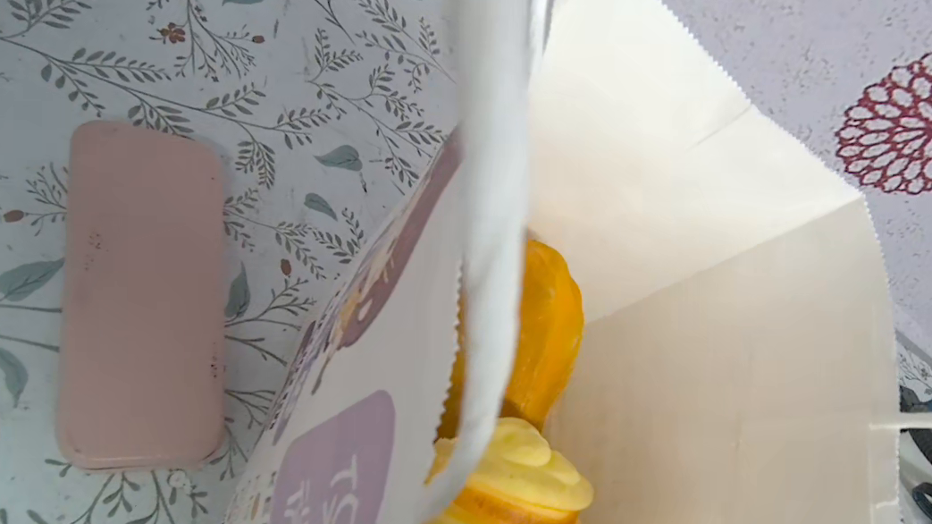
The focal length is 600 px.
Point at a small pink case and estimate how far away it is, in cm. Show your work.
Location: (142, 274)
Edge pixels: (139, 467), (144, 129)
Size in the image = √((144 - 139)² + (467 - 129)²) = 338 px
Real size ≈ 16.2 cm
Distance from the camera = focal length × real size / size in the image = 600 × 16.2 / 338 = 28.8 cm
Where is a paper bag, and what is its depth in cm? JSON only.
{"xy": [744, 264], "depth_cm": 23.3}
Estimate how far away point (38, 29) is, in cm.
33.0
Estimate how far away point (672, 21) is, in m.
0.156
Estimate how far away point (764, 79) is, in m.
0.573
